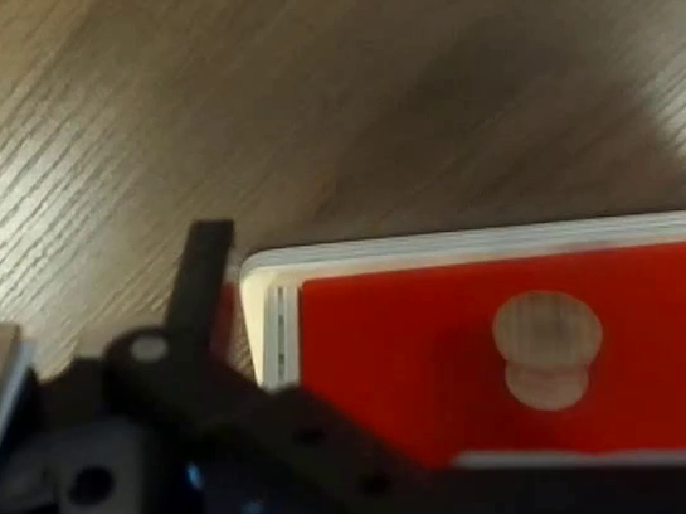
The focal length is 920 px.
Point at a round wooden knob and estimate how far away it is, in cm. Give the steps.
Position in the image: (549, 328)
Edge pixels: (537, 292), (566, 406)
Size in pixels = √((566 - 537)² + (406 - 292)²) = 118 px
True size ≈ 2.9 cm
Distance = focal length · true size / size in pixels = 920 · 2.9 / 118 = 22.6 cm
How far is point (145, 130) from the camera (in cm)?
24.7
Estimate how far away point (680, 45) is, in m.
0.23
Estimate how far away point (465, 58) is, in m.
0.24
